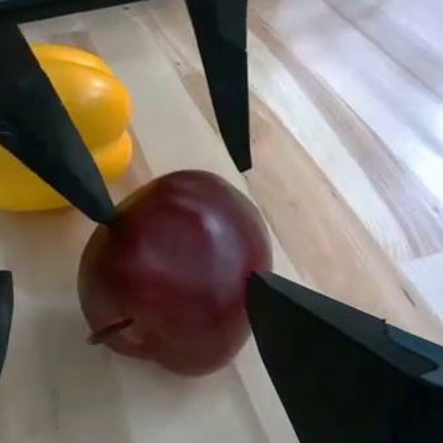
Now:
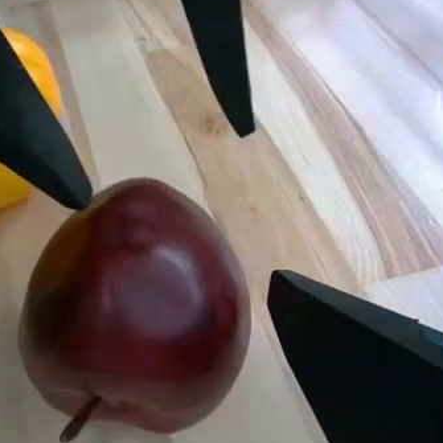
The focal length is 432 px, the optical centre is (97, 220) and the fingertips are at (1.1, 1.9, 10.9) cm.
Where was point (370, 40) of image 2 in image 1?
[375, 61]
